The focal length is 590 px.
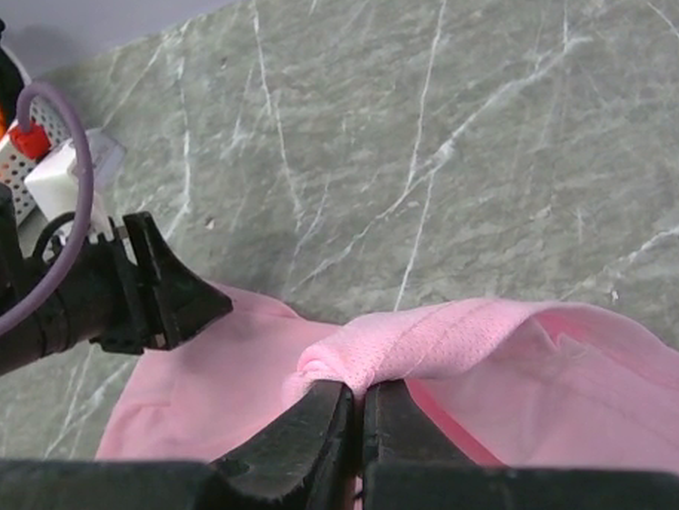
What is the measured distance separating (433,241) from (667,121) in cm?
19.7

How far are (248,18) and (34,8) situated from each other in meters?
0.255

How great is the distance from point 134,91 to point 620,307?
577mm

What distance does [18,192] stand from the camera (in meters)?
0.650

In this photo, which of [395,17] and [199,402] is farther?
[395,17]

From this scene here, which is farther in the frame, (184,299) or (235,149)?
(235,149)

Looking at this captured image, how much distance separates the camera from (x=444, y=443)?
8.3 cm

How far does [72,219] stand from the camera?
16.35 inches

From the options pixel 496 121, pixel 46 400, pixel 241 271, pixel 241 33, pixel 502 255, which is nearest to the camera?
pixel 502 255

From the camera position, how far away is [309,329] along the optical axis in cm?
47.3

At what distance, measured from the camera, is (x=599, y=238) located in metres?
0.408

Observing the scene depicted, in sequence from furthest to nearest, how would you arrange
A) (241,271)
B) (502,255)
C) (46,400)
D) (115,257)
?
1. (46,400)
2. (241,271)
3. (502,255)
4. (115,257)

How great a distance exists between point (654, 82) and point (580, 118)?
0.200 ft

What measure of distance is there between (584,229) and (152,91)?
0.503 meters

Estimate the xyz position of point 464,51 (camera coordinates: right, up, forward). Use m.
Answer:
(0.113, 0.183, 0.528)

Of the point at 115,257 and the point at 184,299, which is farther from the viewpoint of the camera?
the point at 184,299

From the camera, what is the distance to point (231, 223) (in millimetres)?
559

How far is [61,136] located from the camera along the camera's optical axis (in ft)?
2.226

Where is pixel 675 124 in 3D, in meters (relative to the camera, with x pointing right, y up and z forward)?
(0.249, 0.098, 0.419)

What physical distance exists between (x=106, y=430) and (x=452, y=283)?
328mm

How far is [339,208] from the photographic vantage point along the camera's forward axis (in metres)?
0.514

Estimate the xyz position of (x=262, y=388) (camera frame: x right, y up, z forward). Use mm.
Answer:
(-62, -108, 471)

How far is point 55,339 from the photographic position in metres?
0.383
